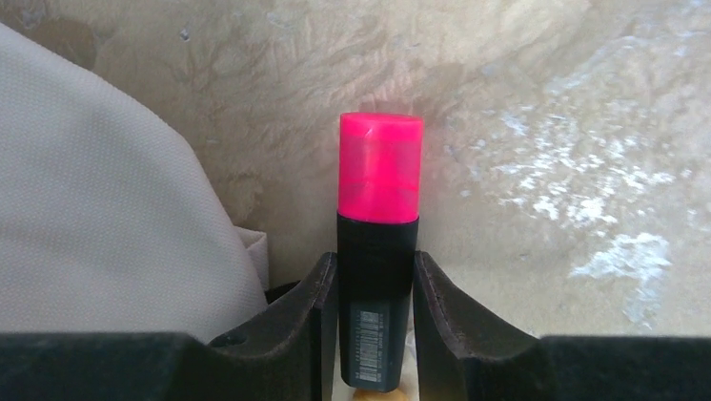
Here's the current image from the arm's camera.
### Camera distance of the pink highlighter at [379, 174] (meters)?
0.126 m

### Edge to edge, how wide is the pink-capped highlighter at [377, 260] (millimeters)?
26 mm

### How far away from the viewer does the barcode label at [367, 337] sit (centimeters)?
14.9 cm

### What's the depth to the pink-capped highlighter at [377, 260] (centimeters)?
13.7 cm

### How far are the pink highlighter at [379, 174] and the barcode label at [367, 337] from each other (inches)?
2.4 in

